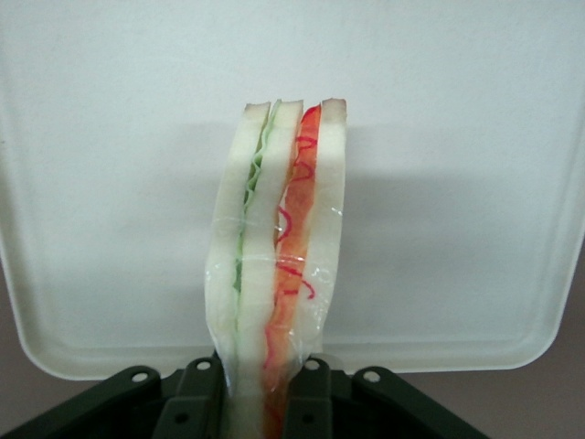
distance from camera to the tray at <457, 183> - 0.231 m
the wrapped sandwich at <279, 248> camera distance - 0.123 m
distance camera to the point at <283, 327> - 0.116 m
